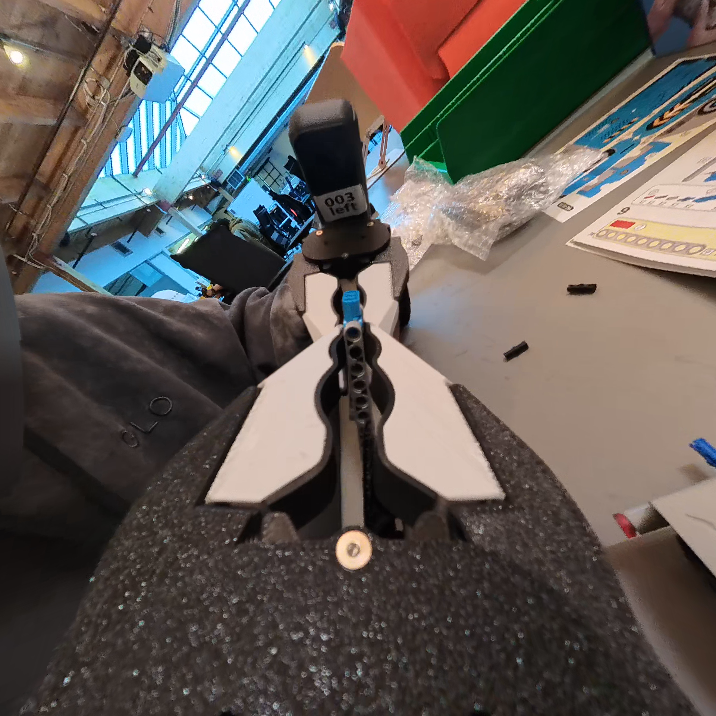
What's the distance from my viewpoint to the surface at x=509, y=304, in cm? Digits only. 24.2
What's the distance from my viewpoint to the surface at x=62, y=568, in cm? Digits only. 21.0
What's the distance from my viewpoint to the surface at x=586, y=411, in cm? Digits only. 15.8
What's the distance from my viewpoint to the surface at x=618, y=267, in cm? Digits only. 19.6
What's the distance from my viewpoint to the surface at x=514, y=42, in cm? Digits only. 45.8
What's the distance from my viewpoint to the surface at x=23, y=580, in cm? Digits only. 19.3
